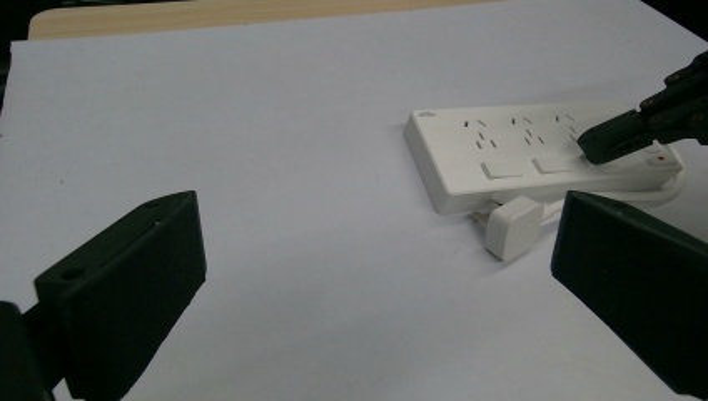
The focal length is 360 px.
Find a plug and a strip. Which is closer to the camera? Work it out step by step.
Plug: at (511, 228), depth ≈ 22.2 cm
Strip: at (508, 159), depth ≈ 26.7 cm
Compare the depths: 22.2 < 26.7
Closer: plug
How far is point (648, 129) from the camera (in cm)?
24.7
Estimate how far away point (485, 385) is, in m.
0.19
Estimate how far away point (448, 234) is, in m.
0.25
